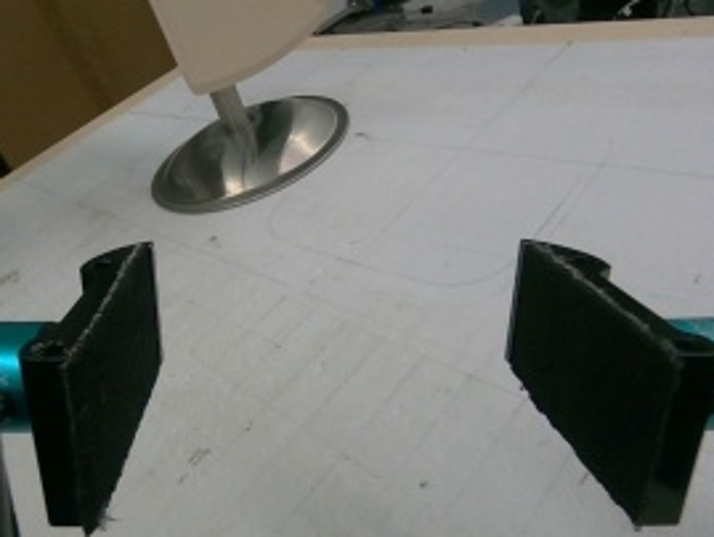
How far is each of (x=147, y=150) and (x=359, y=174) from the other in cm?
22.1

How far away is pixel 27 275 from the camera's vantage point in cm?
35.6

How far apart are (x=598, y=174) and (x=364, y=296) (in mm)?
120

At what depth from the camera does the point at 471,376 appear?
20.9cm

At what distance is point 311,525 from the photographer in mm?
180

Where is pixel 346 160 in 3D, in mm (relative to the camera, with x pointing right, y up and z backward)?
(-8, 65, -352)

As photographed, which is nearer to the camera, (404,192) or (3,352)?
(3,352)

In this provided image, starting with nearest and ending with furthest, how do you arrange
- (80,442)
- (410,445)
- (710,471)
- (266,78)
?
(80,442), (710,471), (410,445), (266,78)

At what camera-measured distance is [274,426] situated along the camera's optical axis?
0.212 meters

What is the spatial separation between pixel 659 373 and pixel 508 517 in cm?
11.3

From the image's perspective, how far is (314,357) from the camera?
23.4cm

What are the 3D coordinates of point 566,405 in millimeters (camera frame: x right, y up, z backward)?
(31, -20, -92)

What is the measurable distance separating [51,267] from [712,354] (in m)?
0.373

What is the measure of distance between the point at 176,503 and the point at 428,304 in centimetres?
12.2

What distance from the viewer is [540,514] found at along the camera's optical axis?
167 mm

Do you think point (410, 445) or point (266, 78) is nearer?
point (410, 445)

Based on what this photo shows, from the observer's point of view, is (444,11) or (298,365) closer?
(298,365)

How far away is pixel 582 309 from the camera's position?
86 mm

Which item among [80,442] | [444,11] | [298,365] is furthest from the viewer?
[444,11]

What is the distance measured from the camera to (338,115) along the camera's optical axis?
394 mm

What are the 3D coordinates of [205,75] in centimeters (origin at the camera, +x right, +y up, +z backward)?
(-8.8, 11.2, -32.5)

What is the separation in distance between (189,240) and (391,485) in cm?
20.2

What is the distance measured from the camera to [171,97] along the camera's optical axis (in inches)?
21.92
